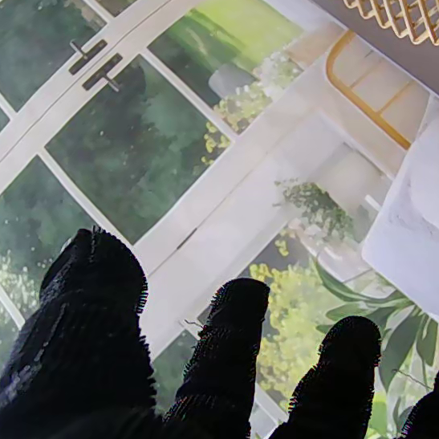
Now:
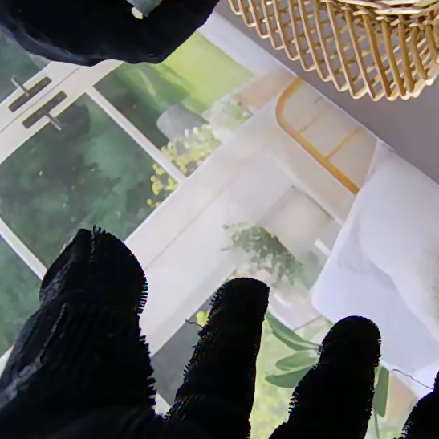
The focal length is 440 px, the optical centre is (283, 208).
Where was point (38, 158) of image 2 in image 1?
[99, 119]
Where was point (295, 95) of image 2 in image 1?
[345, 50]
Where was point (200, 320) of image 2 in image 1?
[253, 272]
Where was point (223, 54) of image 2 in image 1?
[273, 11]
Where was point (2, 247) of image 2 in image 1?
[70, 203]
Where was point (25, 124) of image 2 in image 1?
[85, 87]
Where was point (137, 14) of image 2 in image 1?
moved
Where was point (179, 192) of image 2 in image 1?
[231, 149]
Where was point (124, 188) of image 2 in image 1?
[180, 146]
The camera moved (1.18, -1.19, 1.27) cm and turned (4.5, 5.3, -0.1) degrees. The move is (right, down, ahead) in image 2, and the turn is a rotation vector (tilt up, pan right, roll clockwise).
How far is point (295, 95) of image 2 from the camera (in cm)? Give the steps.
Same point in image 1: (345, 50)
Lens distortion: small
With the camera's turn undone = (345, 50) rotated by (-4.5, -5.3, 0.1) degrees = (303, 89)
Disparity in x = 303 - 295 = 8 px, too small to triangulate
Depth: about 59.6 cm
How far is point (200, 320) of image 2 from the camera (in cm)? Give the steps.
Same point in image 1: (253, 272)
Lens distortion: small
With the camera's turn undone = (253, 272) rotated by (-4.5, -5.3, 0.1) degrees = (211, 309)
Disparity in x = 211 - 200 = 11 px
Pixels from centre = 211 - 283 = -72 px
Depth = (focal length * move right - pixels from centre * move ahead) / disparity = (440 * 1.18 - (-72) * 1.27) / 11 = (519.2 - (-91.44)) / 11 = 610.64 / 11 = 55.5 cm
